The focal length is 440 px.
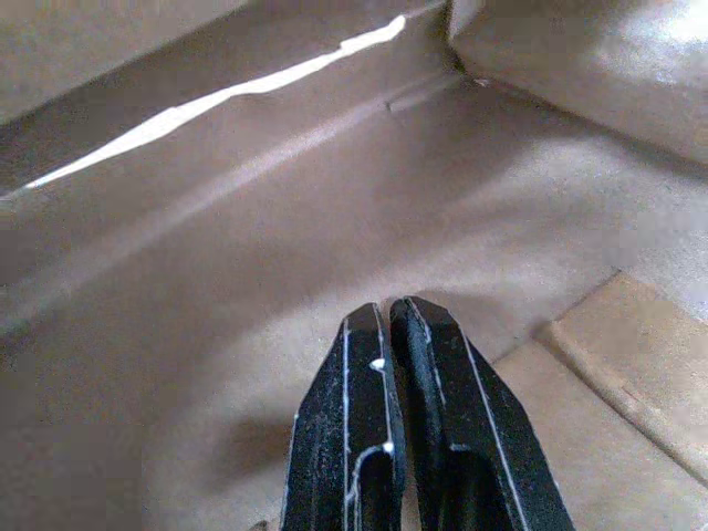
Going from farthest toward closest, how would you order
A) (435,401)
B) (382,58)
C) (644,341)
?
(382,58) → (644,341) → (435,401)

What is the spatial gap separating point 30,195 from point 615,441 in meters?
0.14

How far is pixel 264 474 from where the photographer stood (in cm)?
8.8

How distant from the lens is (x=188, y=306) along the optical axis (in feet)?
0.36

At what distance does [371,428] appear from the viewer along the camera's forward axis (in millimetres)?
63

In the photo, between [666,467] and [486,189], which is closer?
[666,467]

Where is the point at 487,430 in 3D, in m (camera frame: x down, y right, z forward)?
(0.024, 0.020, 0.063)

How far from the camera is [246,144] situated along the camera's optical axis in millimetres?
125

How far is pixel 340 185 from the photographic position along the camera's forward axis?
127 mm

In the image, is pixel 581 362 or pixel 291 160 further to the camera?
pixel 291 160

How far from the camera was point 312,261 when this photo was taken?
0.12 m

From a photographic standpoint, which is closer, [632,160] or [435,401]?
[435,401]

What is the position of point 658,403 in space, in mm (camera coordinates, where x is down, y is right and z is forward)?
(27, 62, 85)

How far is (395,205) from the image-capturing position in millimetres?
123

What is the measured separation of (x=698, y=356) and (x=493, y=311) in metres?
0.04

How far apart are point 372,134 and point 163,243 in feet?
0.23

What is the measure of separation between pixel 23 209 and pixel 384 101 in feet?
0.34

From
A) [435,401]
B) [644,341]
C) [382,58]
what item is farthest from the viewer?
[382,58]

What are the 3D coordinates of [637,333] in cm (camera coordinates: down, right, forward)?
(1.5, 6.4, 9.5)

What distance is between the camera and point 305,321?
10.7cm

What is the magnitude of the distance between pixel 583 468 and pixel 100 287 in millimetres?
119

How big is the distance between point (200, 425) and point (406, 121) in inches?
4.13

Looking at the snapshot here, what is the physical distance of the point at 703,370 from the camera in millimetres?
87
